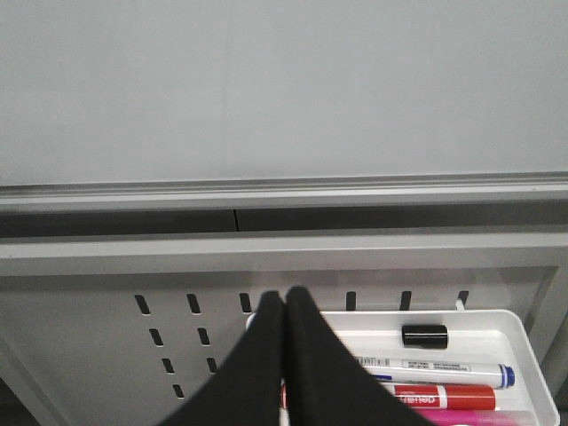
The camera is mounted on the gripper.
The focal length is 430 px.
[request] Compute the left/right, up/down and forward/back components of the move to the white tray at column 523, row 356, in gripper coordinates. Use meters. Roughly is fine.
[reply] Right by 0.17 meters / down by 0.14 meters / forward by 0.15 meters
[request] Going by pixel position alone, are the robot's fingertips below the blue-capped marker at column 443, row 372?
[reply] No
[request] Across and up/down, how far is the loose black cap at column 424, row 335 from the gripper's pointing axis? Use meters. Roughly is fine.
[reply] Right by 0.10 meters / down by 0.14 meters
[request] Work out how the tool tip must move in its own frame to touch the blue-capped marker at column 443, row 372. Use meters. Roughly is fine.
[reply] Right by 0.11 meters / down by 0.14 meters / forward by 0.14 meters
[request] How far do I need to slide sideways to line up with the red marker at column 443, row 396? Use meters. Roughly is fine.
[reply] Right by 0.10 meters
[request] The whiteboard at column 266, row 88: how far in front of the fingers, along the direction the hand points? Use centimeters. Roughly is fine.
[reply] 13 centimeters
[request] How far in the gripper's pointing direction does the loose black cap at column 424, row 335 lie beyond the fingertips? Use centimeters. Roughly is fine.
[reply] 17 centimeters
